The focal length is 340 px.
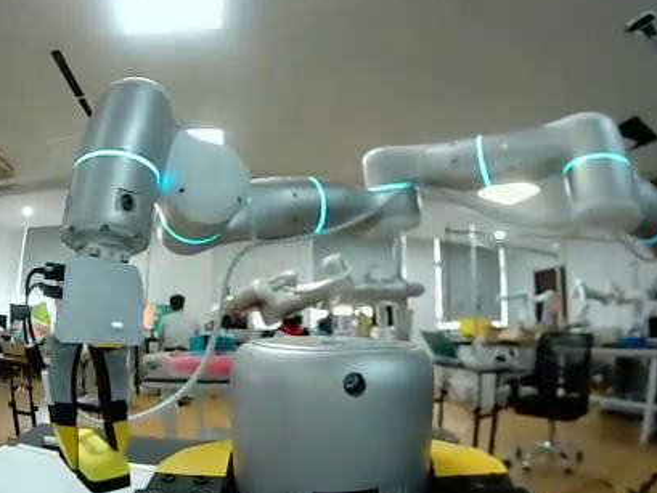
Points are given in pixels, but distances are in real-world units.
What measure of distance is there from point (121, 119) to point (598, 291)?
162.39 inches

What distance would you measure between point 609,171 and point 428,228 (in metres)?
4.60

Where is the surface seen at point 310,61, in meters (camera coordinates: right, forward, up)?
(-0.124, 2.071, 1.264)

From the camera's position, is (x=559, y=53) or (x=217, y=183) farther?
(x=559, y=53)

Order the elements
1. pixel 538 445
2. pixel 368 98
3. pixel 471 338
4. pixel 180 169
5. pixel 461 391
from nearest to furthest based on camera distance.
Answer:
pixel 180 169
pixel 538 445
pixel 368 98
pixel 461 391
pixel 471 338

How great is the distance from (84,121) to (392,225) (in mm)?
3007

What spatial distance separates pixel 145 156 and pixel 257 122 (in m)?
2.73

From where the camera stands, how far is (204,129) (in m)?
2.81

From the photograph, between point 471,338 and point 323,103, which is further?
point 471,338

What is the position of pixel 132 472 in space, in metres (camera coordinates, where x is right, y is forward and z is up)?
(-0.278, 0.335, -0.299)

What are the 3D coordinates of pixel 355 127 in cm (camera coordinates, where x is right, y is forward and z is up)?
(23.4, 290.0, 106.5)

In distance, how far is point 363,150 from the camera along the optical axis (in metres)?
3.29

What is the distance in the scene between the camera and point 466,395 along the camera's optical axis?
3268 mm

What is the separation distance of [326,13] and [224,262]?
3477mm

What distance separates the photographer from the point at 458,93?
2305mm

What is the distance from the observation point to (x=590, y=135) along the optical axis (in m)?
0.39

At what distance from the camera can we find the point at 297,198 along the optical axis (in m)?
0.50

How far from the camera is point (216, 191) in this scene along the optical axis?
35.4 cm

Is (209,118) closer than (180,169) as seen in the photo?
No

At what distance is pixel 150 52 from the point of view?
1756 mm

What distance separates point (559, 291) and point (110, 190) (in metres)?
5.85

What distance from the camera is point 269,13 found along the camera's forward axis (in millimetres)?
1622

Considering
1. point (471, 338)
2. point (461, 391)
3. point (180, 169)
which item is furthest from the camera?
point (471, 338)
